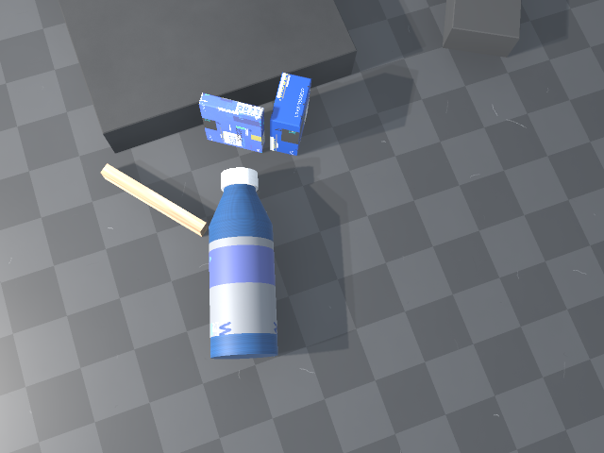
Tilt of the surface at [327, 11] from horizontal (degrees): 0
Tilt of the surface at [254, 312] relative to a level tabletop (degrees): 21
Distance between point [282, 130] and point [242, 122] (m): 0.033
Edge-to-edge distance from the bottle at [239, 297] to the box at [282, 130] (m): 0.033
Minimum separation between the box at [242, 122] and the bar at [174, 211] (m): 0.067
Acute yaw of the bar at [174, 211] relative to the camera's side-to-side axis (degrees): 31
